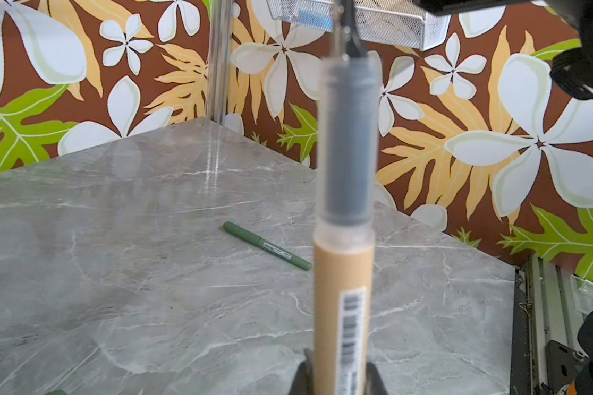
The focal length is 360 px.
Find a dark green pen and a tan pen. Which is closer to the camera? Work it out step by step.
Dark green pen: pixel (232, 227), depth ≈ 51.1 cm
Tan pen: pixel (349, 92), depth ≈ 5.4 cm
Depths: 5.4 < 51.1
Closer to the camera: tan pen
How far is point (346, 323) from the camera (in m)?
0.065
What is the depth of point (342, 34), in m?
0.054
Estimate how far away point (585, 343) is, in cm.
34.4
